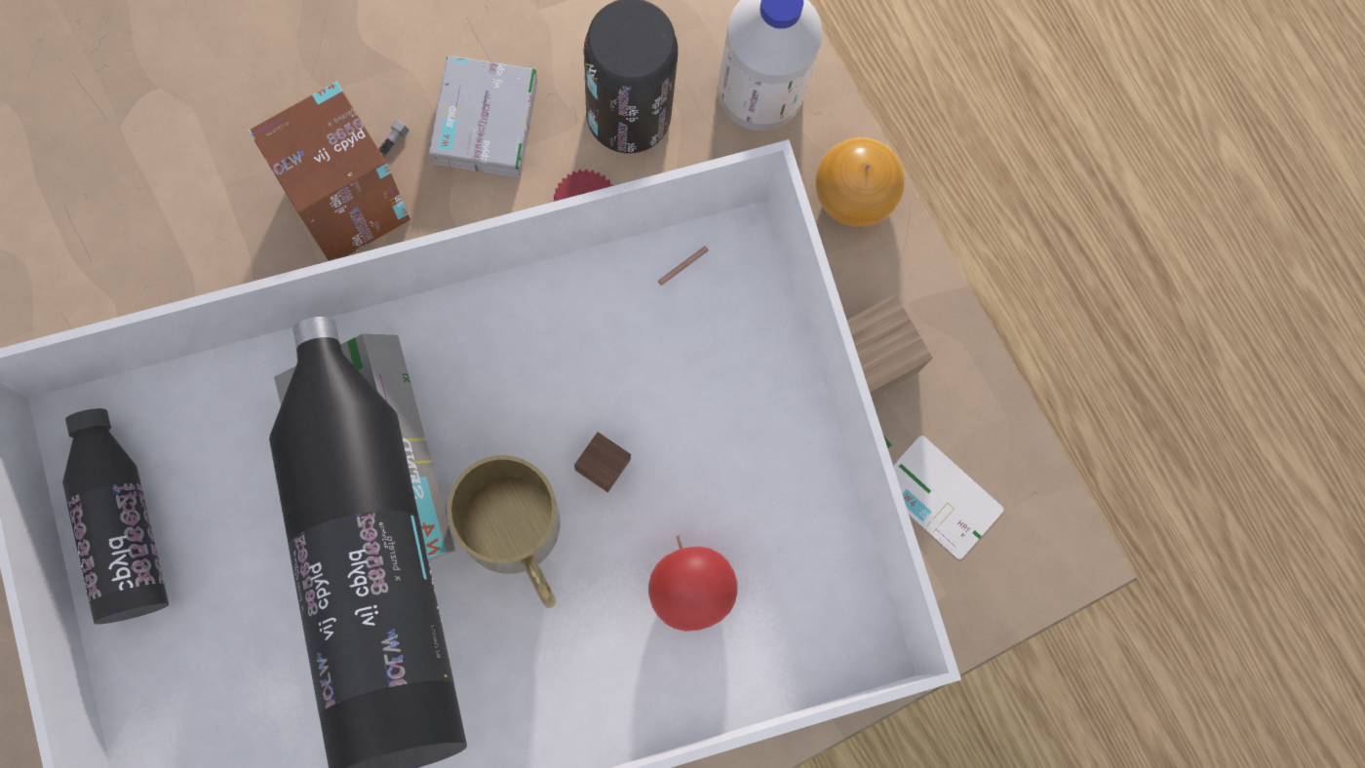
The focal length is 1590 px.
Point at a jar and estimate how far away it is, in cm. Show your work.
Pixel: (630, 75)
Opposite edges: (585, 76), (675, 76)
Apparent size = 675 − 585 = 90 px
Real size ≈ 6.4 cm
Distance = focal length × real size ÷ apparent size = 1590 × 6.4 ÷ 90 = 113.1 cm
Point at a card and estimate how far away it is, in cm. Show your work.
Pixel: (944, 497)
Opposite edges: (899, 460), (981, 534)
Apparent size = √((981 − 899)² + (534 − 460)²) = 110 px
Real size ≈ 8.5 cm
Distance = focal length × real size ÷ apparent size = 1590 × 8.5 ÷ 110 = 122.9 cm
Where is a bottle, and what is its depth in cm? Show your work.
Pixel: (361, 566)
Opposite edges: (289, 556), (422, 532)
Apparent size = √((422 − 289)² + (556 − 532)²) = 135 px
Real size ≈ 8.6 cm
Distance = focal length × real size ÷ apparent size = 1590 × 8.6 ÷ 135 = 101.3 cm
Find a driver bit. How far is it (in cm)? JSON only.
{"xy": [682, 265], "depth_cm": 124.4}
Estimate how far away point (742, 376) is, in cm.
123.3
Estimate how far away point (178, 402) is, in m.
1.209
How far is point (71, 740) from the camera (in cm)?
109.0
